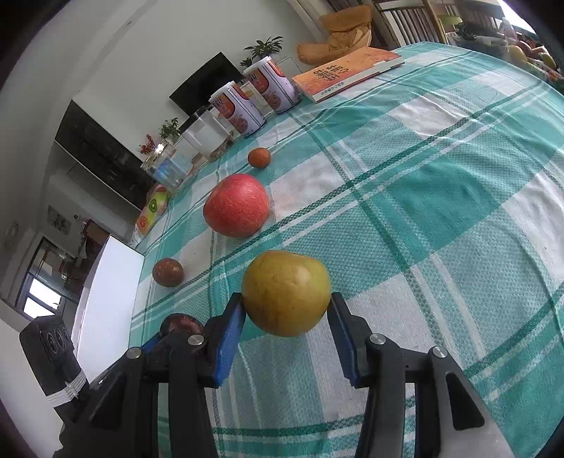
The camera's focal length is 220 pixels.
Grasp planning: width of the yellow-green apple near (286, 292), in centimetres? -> It's about 4.5cm across.
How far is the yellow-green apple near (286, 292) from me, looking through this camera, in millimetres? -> The depth is 94mm.
